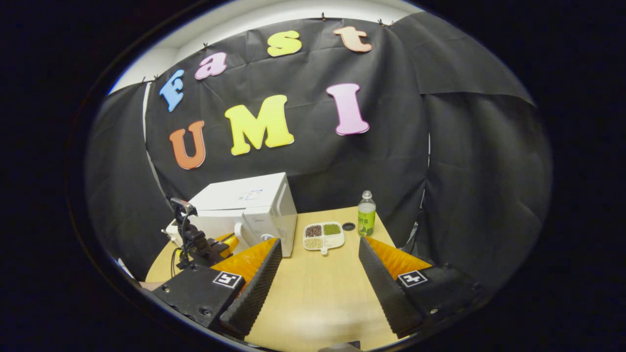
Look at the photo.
(1) Which has more distance from the camera: the surface at 261,186 or the surface at 371,102? Tell me briefly.
Solution: I'd go with the surface at 371,102.
(2) How far from the camera would you say the surface at 221,112 is? A rough figure will do. Tell me briefly.
Solution: Close to 675 millimetres.
(3) Straight-line distance, the surface at 307,157 to the surface at 226,96? A rough figure will do. Tell me briefly.
Solution: Roughly 615 millimetres in a straight line.
(4) Give me the depth of the surface at 226,96. A rough figure will do. Tell me briefly.
Solution: The depth is 641 millimetres.
